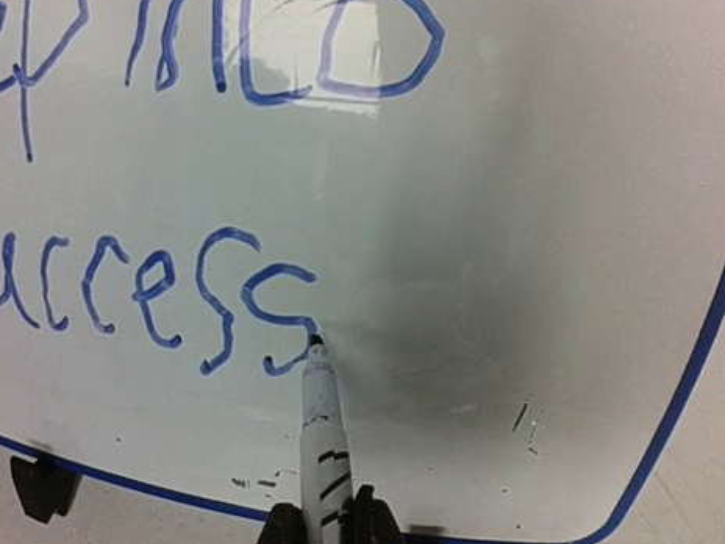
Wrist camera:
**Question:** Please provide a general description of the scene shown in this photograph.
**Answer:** A gripper at the bottom of the view holds a white marker with its dark tip against a whiteboard. Blue handwriting appears on the left side of the board, with part of it cut off by the edge of the photo. The board has a blue border and a few small black marks near its lower edge.

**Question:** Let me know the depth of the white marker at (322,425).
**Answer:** approx. 106 mm

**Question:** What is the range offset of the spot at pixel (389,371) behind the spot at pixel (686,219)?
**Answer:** approx. 28 mm

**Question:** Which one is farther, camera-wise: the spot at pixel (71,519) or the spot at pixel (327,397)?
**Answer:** the spot at pixel (71,519)

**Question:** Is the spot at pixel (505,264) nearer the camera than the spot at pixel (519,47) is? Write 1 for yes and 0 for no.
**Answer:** 0

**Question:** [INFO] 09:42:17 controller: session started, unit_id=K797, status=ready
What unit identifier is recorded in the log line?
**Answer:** The recorded unit identifier is K797.

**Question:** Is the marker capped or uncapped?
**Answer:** Uncapped.

